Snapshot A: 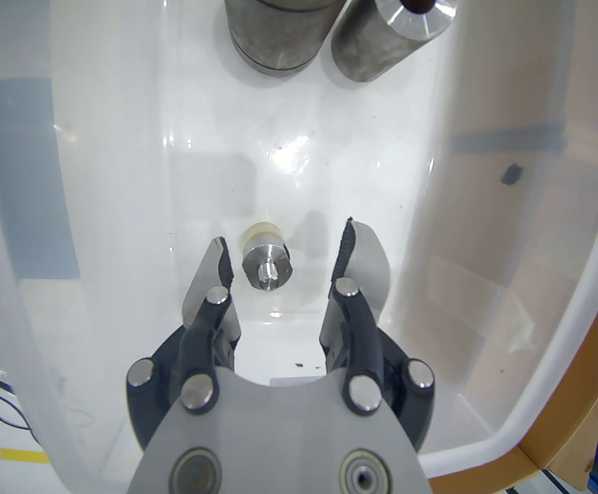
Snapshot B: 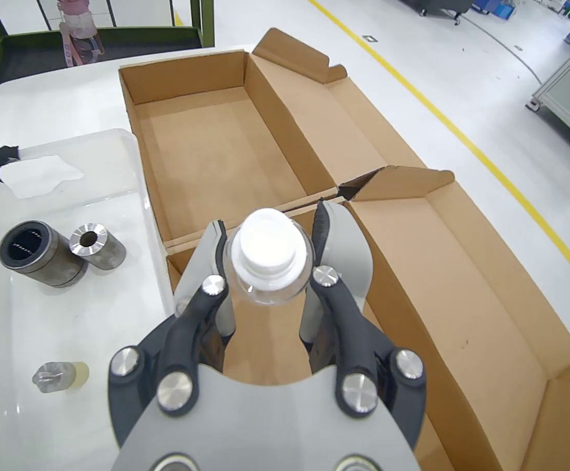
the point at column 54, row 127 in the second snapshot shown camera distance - 36.5 cm
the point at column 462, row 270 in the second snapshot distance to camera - 35.0 cm
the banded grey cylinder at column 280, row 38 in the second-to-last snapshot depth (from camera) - 8.6 cm
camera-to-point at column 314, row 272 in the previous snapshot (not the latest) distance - 16.5 cm
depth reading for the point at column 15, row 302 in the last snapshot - 25.8 cm
